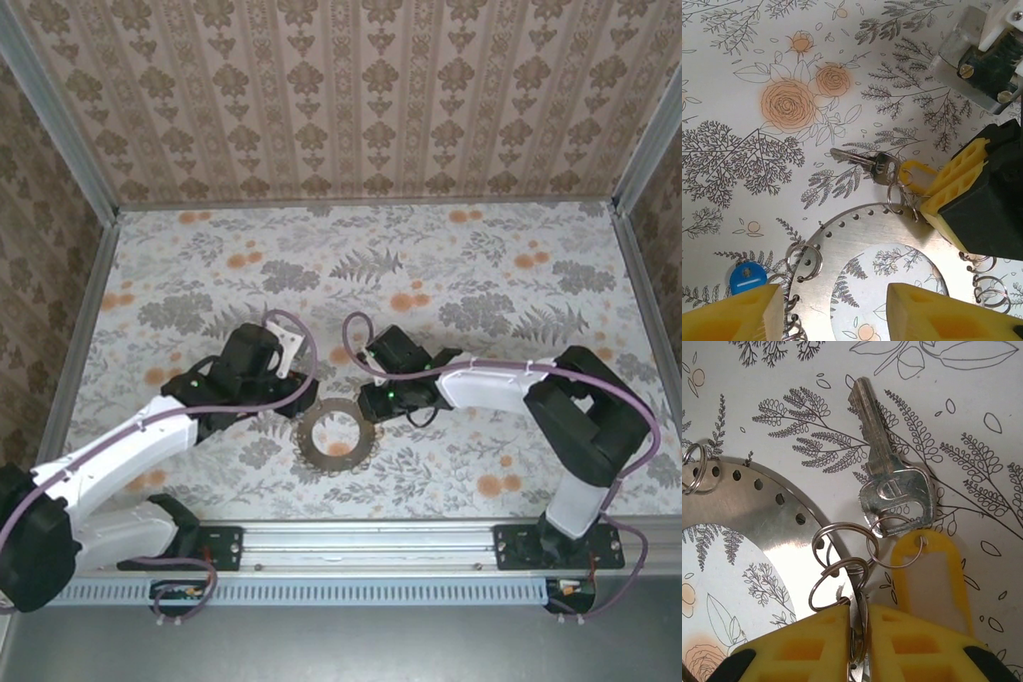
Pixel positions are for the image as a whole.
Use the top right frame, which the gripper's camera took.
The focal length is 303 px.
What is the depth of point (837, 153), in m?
0.219
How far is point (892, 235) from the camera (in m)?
0.214
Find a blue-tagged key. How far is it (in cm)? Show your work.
Location: (747, 277)
Endpoints: (729, 282), (764, 269)
Span in the image = sqrt((764 - 729)**2 + (282 - 269)**2) = 37 px
Actual span ~ 2.2 cm
Depth = focal length * actual span / span in the image = 303 * 2.2 / 37 = 18.0 cm
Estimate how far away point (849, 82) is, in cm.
23.6
